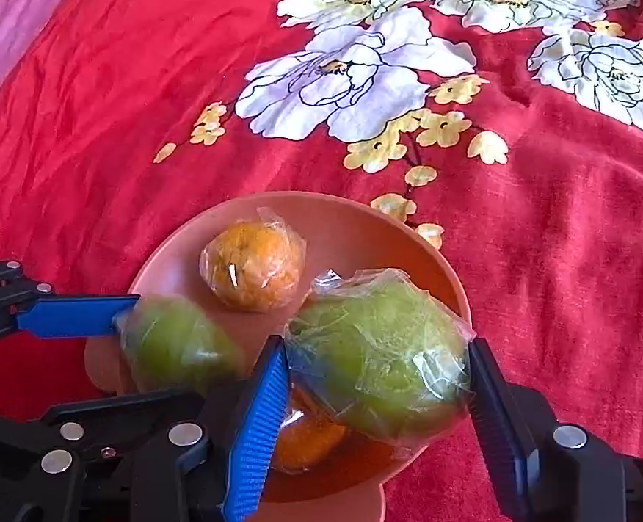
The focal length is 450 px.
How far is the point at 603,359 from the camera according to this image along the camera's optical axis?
0.139 m

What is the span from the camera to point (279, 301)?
0.186 meters

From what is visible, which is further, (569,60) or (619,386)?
(569,60)

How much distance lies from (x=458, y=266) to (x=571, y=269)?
4.8 centimetres

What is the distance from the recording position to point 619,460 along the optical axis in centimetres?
6.2

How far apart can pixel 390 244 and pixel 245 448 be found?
0.118 meters

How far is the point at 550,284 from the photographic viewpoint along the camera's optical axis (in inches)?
6.33

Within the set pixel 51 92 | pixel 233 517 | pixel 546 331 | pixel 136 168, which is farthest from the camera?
pixel 51 92

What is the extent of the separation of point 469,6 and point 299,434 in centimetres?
32.7

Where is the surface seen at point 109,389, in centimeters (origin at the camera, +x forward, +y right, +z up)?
(17.1, -9.1, -5.5)

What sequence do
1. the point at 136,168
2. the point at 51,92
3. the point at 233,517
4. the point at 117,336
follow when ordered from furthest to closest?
the point at 51,92 > the point at 136,168 > the point at 117,336 > the point at 233,517

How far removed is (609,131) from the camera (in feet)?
0.626

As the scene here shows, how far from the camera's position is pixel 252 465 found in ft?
0.285

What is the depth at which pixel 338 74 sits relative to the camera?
27.6 cm

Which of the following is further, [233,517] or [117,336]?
[117,336]

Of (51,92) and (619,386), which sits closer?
(619,386)

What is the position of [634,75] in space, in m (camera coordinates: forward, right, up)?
(0.213, 0.192, 0.115)

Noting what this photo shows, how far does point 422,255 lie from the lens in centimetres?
17.3

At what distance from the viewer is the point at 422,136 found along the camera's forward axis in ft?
0.745

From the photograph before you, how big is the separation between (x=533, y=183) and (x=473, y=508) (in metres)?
0.143

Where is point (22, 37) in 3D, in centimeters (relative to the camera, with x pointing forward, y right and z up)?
(31.8, -29.2, 20.2)

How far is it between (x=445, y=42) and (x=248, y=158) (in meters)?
0.167

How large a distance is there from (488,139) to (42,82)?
0.352 m
